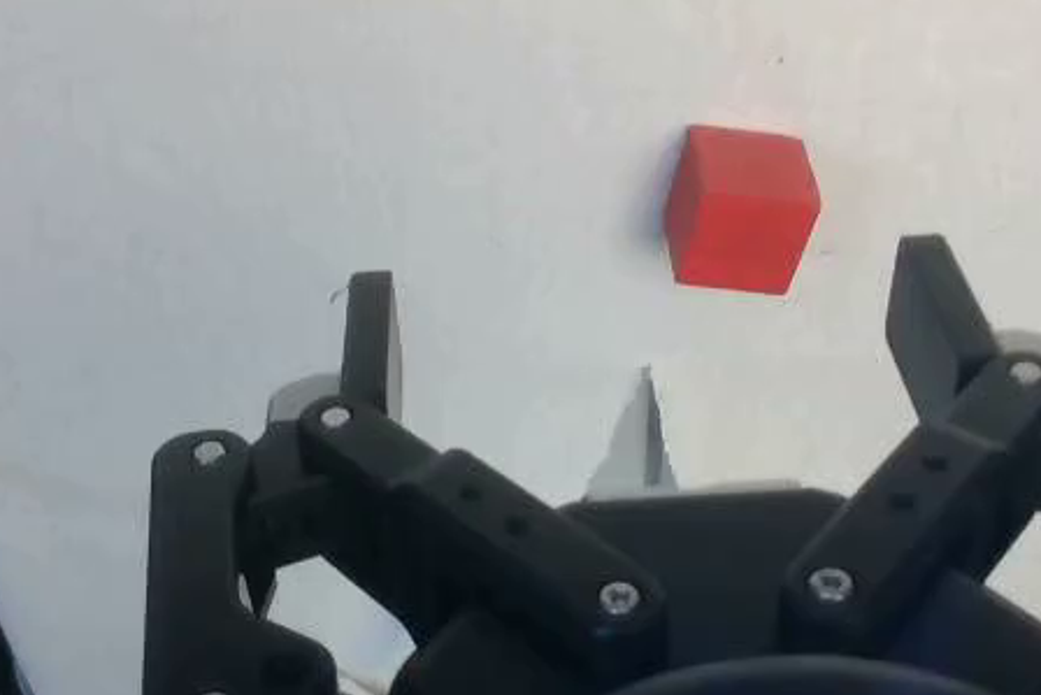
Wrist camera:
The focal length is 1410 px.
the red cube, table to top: 5.2cm
